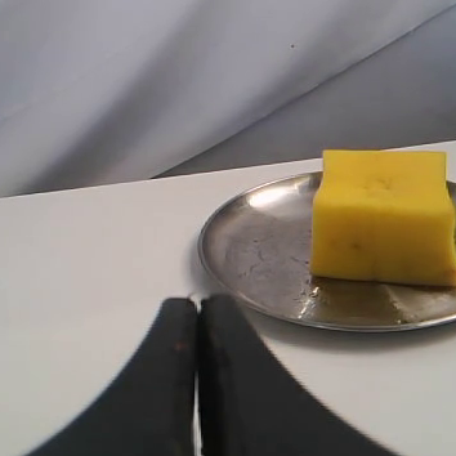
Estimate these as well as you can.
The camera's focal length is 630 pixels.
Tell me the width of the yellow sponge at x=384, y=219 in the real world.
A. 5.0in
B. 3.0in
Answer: B
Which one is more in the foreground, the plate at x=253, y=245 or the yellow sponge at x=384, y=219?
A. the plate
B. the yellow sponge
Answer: B
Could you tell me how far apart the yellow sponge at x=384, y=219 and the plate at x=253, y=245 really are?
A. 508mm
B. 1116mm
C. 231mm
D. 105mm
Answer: D
